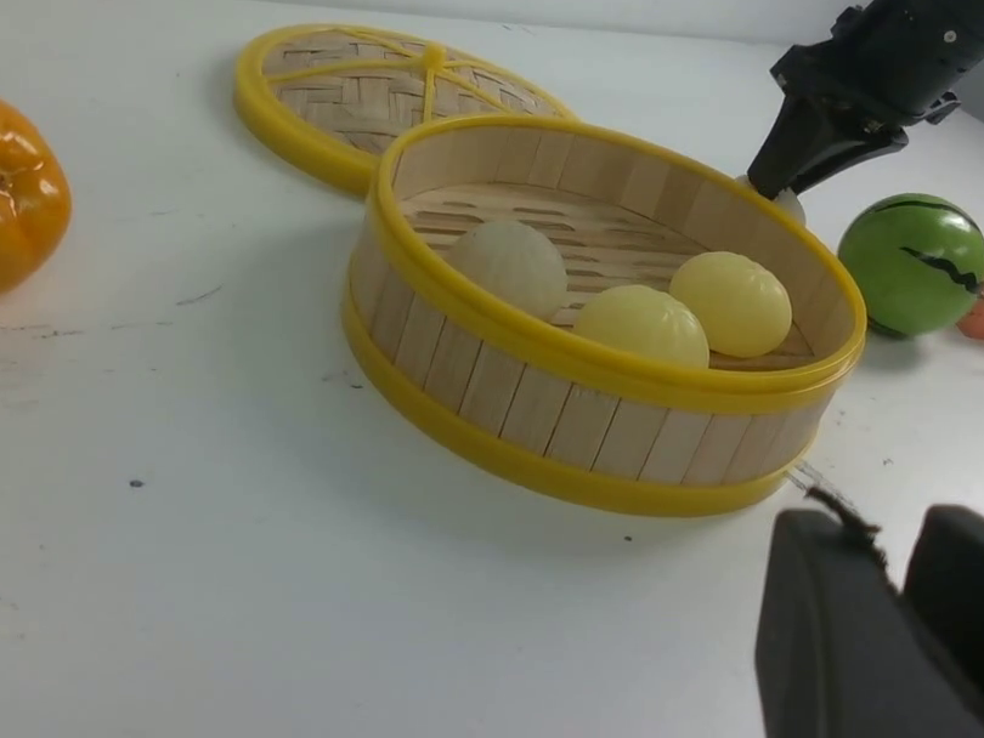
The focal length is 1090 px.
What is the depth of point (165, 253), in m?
0.491
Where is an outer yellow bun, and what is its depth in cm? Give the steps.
Pixel: (724, 287)
Edges: (699, 255), (773, 349)
Size in pixels = sqrt((773 - 699)^2 + (349 - 255)^2) = 120 px
Actual size: about 5.3 cm
Depth = focal length * actual size / size in pixels = 1090 * 5.3 / 120 = 48.1 cm
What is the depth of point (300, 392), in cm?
43.3
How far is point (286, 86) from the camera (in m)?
0.630
